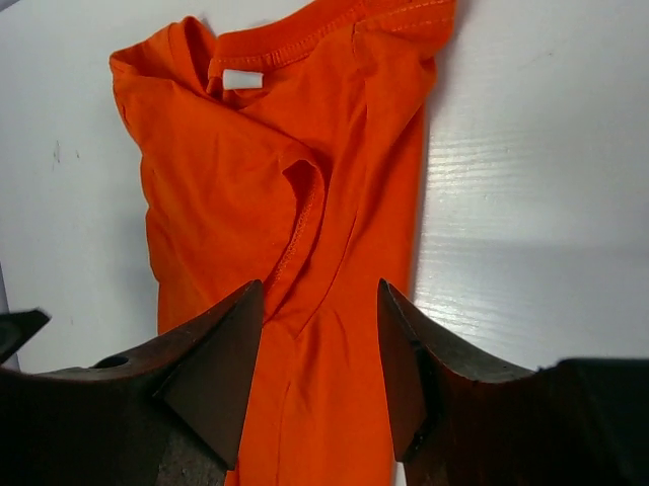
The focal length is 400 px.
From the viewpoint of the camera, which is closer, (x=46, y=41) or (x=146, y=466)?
(x=146, y=466)

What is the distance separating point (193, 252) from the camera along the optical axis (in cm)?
33.2

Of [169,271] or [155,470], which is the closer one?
[155,470]

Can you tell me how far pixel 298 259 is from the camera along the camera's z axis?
0.900ft

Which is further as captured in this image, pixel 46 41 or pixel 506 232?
pixel 46 41

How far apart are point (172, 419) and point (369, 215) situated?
18.5 cm

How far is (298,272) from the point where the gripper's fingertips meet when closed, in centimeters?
13.0

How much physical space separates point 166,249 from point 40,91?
0.282m

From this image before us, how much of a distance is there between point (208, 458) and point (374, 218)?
17.3cm

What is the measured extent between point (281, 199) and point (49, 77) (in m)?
0.368

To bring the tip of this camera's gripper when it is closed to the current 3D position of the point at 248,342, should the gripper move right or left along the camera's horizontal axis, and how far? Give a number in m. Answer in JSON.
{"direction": "left", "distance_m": 0.021}

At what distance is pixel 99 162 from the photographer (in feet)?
1.353

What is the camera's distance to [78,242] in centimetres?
46.8

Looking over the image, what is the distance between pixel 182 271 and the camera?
1.160ft

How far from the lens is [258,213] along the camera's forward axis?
0.935 feet

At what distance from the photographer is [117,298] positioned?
1.441ft

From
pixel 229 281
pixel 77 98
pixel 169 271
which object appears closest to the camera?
pixel 229 281

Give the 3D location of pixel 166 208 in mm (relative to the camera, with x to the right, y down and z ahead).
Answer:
(-144, -28, 344)

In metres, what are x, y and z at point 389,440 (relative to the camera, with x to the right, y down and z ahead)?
(0.038, 0.134, 0.265)

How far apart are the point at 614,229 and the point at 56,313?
63.0 cm

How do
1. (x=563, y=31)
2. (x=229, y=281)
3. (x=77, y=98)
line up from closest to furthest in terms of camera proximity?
(x=563, y=31) → (x=229, y=281) → (x=77, y=98)

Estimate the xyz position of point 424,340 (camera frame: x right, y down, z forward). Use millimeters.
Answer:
(21, 23, 90)

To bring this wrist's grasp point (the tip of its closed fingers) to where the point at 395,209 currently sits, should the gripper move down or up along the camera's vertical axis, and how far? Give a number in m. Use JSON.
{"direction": "up", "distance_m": 0.037}

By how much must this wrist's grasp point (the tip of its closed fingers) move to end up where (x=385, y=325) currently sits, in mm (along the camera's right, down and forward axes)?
(21, 7, -29)

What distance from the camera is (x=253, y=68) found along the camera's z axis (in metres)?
0.262

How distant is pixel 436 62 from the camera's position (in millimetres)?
212

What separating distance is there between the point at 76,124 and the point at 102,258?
0.149 meters
